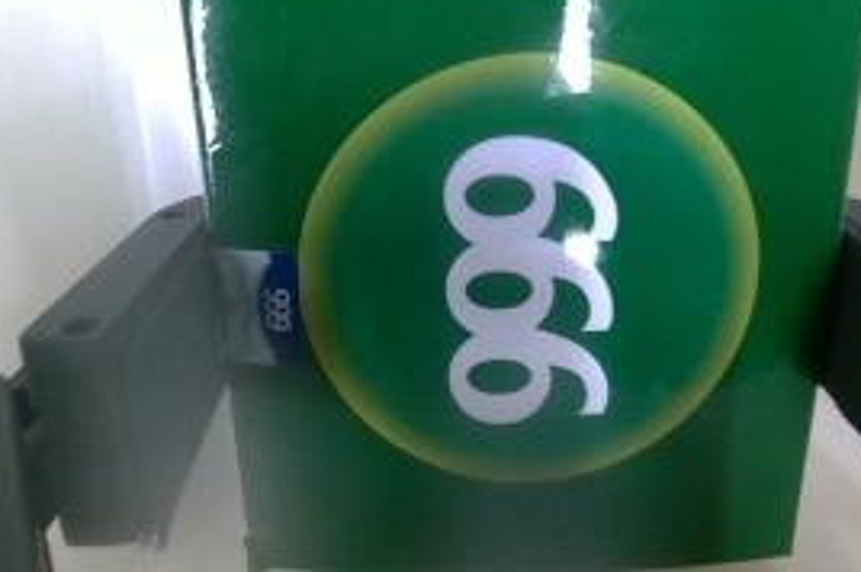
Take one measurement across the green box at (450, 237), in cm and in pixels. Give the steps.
Physical size ≈ 7.2 cm
Opposite edges: (212, 242), (836, 230)
Size in the image = √((836 - 212)² + (242 - 230)²) = 624 px
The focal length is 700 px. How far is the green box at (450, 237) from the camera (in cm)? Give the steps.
Depth = focal length × physical size / size in the image = 700 × 7.2 / 624 = 8.1 cm
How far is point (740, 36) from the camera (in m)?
0.07
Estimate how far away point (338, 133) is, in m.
0.08
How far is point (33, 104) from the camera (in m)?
0.16
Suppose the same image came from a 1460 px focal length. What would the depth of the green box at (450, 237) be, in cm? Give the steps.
Depth = focal length × physical size / size in the image = 1460 × 7.2 / 624 = 16.8 cm
